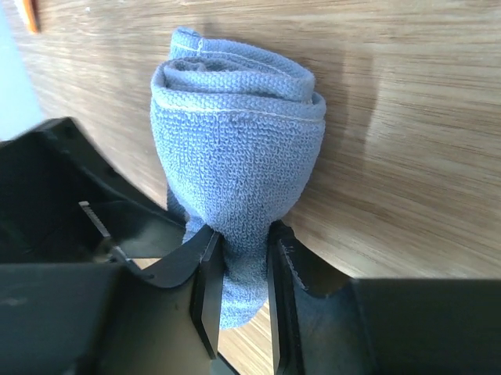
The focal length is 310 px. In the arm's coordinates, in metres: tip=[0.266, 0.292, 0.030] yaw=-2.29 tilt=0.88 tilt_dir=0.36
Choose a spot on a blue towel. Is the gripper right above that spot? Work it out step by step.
Blue towel: pixel (239, 124)
Going straight down, the gripper lands at: (274, 209)
Error right in the picture ~ 0.020 m (measured parallel to the ground, though from here the point appears left of the landing spot)
Error up in the picture ~ 0.059 m
Picture right, in the arm's axes = (cos(yaw), sin(yaw)) = (cos(-2.29), sin(-2.29)) = (-0.659, -0.752)
Picture up, in the arm's axes = (-sin(yaw), cos(yaw)) = (0.752, -0.659)
Move = error right * picture right + error up * picture up = 0.020 * (-0.659, -0.752) + 0.059 * (0.752, -0.659) = (0.031, -0.054) m
New position = tip + move = (0.266, 0.292) + (0.031, -0.054) = (0.297, 0.238) m
Distance to move = sqrt(0.031**2 + (-0.054)**2) = 0.062 m
Lined up (within 0.02 m)? 0.062 >= 0.02, so no
